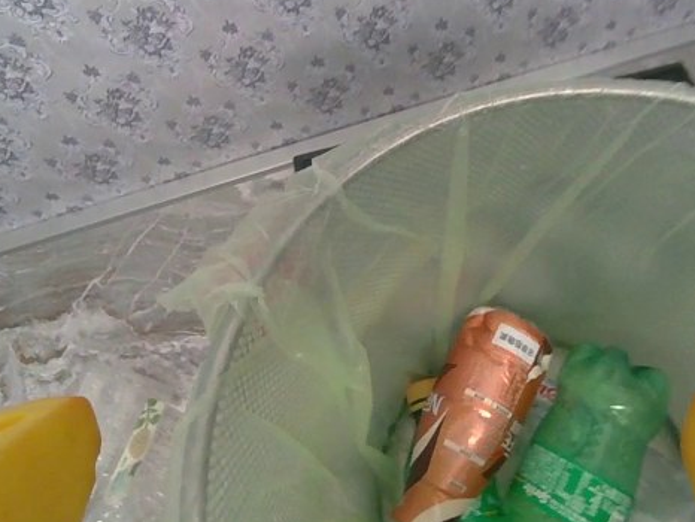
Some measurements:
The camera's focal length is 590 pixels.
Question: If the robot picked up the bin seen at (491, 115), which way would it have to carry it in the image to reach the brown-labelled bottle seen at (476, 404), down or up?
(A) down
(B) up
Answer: (A) down

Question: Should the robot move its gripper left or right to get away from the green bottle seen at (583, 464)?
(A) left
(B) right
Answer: (A) left

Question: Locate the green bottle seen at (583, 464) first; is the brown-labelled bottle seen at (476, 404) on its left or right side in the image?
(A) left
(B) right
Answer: (A) left

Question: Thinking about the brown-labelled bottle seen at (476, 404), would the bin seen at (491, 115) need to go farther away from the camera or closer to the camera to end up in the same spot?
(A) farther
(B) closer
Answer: (A) farther

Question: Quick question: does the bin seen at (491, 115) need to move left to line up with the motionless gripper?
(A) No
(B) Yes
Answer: (B) Yes

